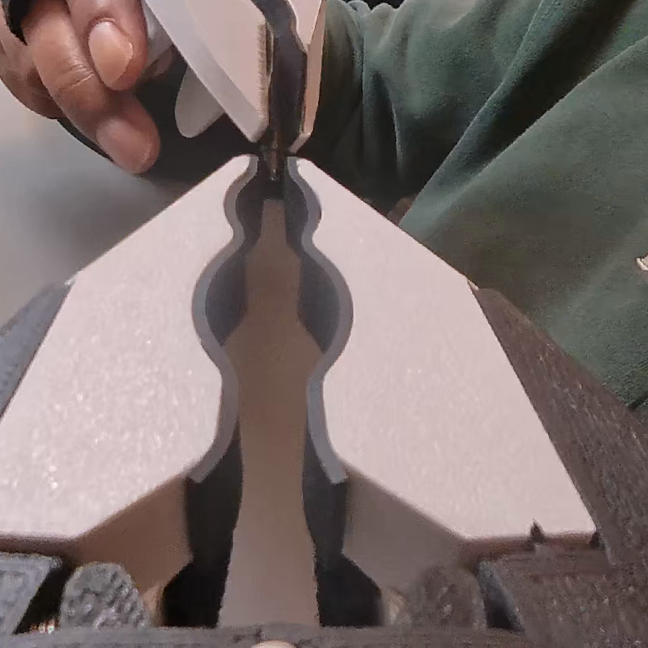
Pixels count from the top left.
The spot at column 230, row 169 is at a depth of 12 cm.
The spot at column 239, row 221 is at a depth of 11 cm.
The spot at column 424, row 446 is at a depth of 8 cm.
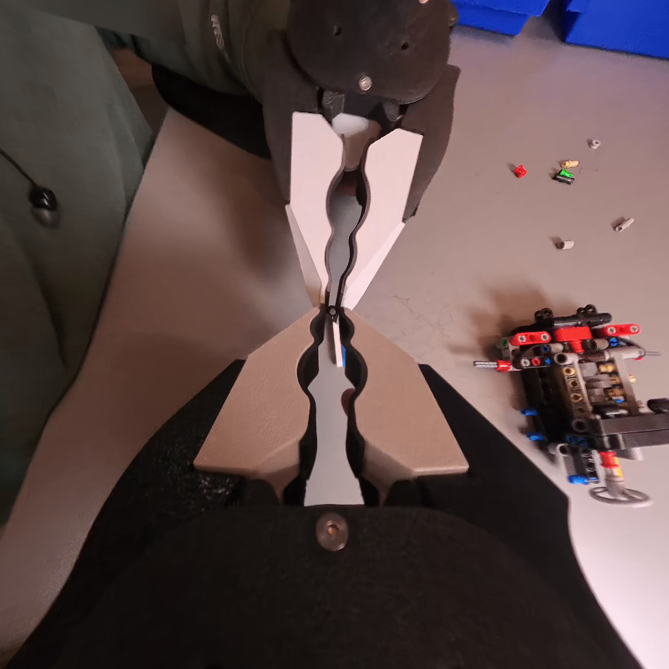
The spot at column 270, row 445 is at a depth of 7 cm.
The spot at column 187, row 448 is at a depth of 7 cm.
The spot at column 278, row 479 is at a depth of 7 cm.
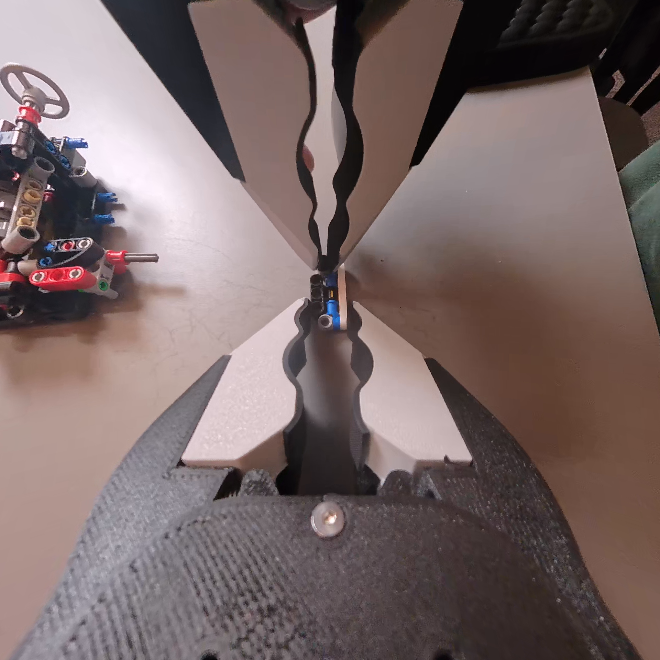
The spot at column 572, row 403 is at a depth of 15 cm.
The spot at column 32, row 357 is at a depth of 14 cm.
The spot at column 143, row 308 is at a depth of 15 cm.
